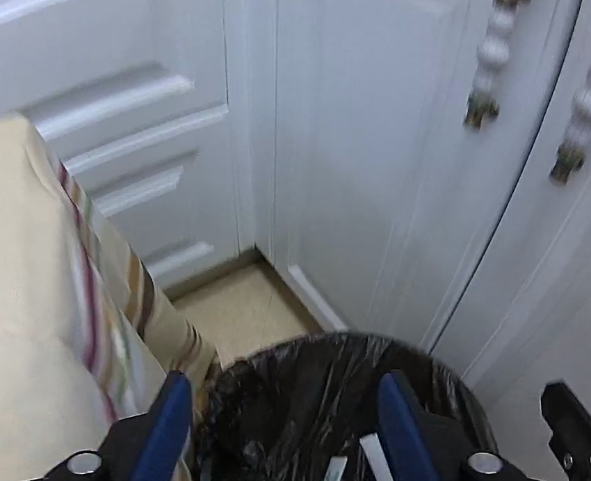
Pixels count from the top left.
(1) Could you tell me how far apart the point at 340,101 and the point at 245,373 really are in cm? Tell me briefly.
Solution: Around 29 centimeters, point to point.
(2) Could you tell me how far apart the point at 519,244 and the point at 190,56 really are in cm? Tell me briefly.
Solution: Around 44 centimeters, point to point.
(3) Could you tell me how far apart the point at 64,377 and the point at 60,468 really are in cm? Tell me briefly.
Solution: Around 8 centimeters, point to point.
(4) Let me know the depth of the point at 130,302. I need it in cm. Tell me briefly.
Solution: Estimated at 37 centimeters.
